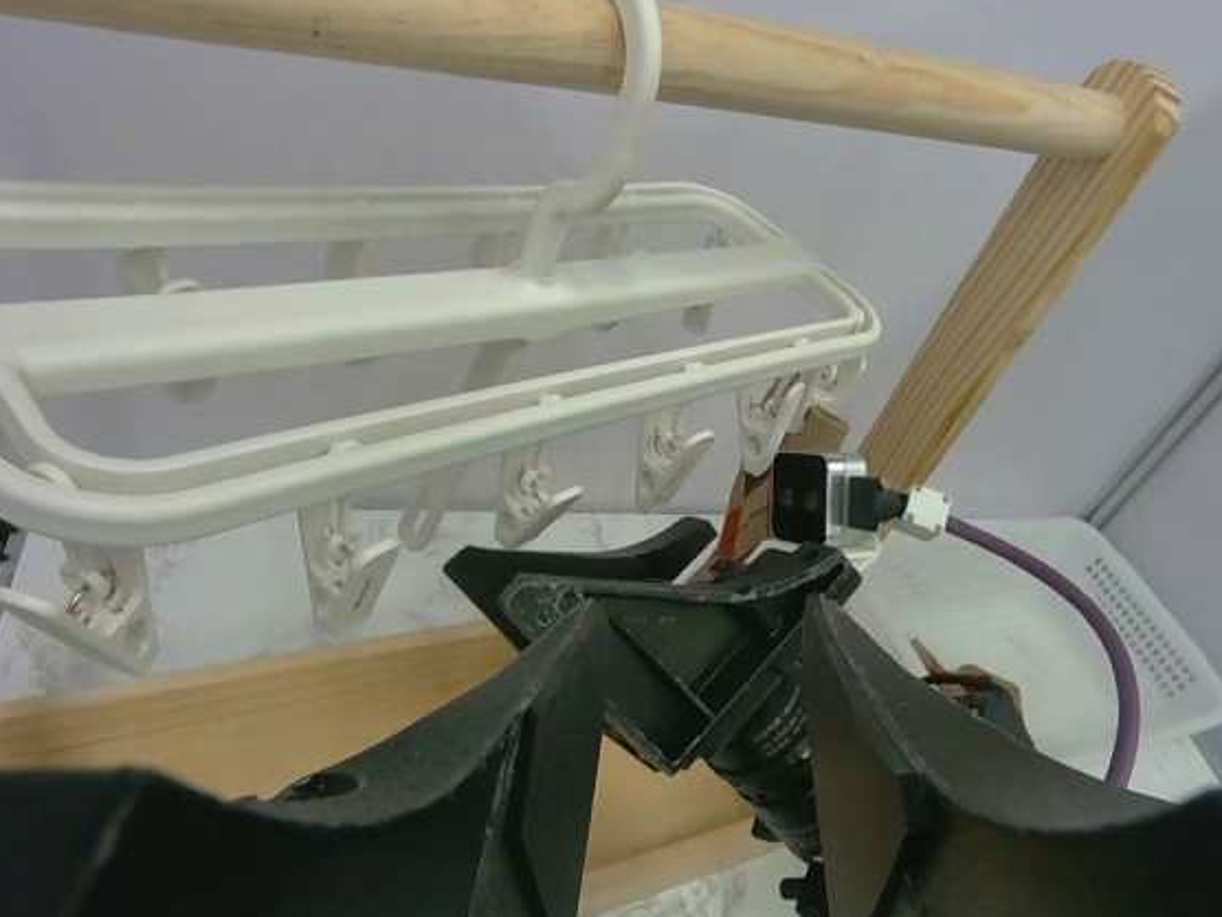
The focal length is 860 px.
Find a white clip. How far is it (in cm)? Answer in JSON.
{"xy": [669, 451], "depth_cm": 34.4}
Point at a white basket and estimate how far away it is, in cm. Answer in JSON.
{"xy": [943, 592], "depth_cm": 97.5}
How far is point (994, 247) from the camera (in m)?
0.437
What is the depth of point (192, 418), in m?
0.714
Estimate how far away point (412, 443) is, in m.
0.229
